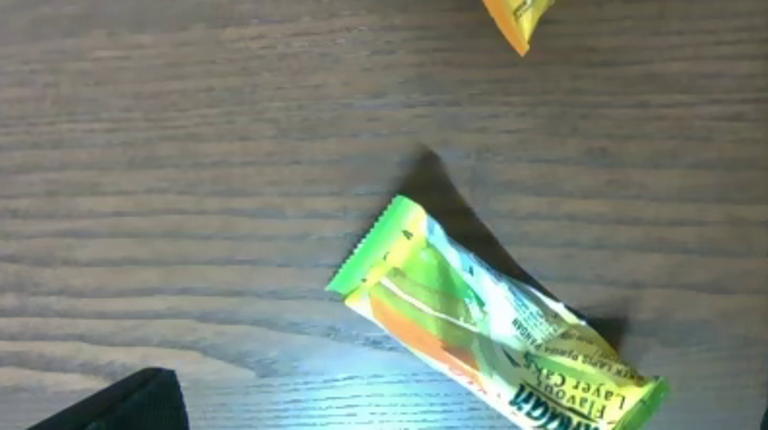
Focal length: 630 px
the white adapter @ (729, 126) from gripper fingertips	can't see any white adapter
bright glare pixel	(272, 413)
